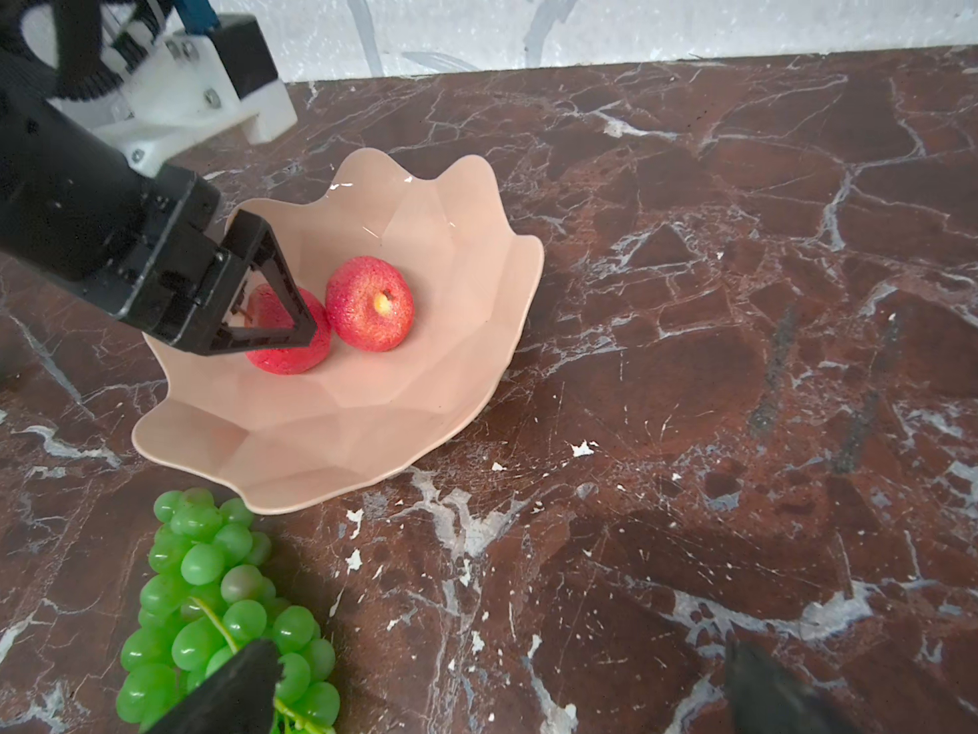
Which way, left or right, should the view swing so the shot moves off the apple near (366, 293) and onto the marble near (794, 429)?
right
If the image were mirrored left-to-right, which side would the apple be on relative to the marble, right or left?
right
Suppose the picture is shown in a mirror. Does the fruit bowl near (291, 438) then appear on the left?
no
